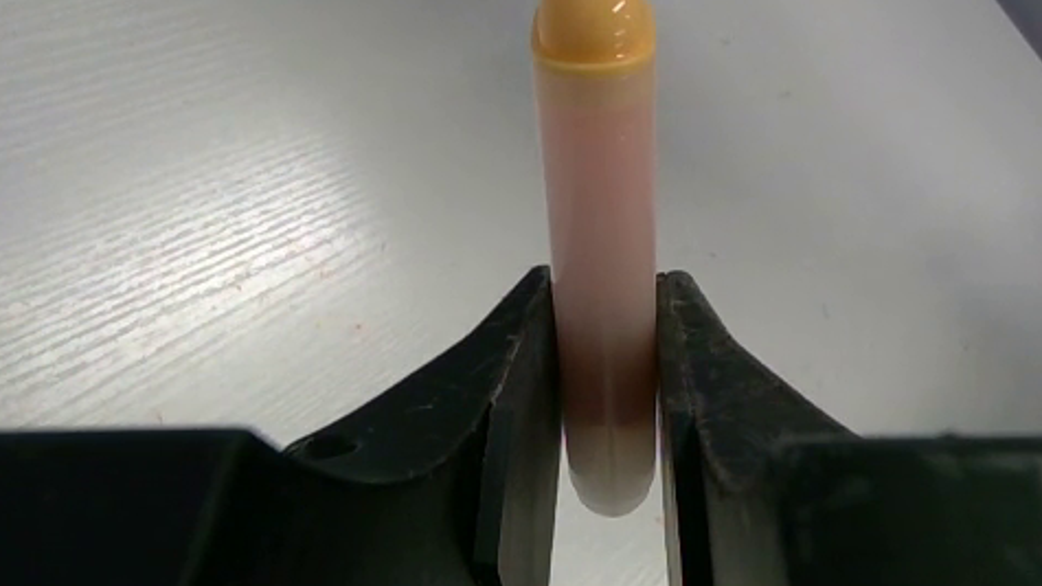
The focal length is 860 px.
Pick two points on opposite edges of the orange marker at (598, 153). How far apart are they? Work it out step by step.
Actual size ≈ 1.4 cm
Edge pixels: (545, 153), (654, 153)
Apparent size = 654 - 545 = 109 px
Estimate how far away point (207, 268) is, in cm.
26.8
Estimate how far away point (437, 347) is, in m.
0.298
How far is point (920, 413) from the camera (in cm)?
41.5
